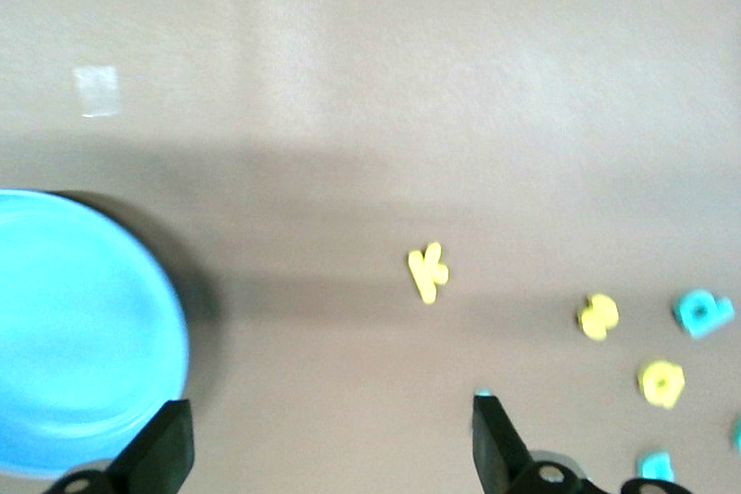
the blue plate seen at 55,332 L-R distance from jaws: Left 20.1 centimeters
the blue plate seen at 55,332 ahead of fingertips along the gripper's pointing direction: 15.5 centimeters
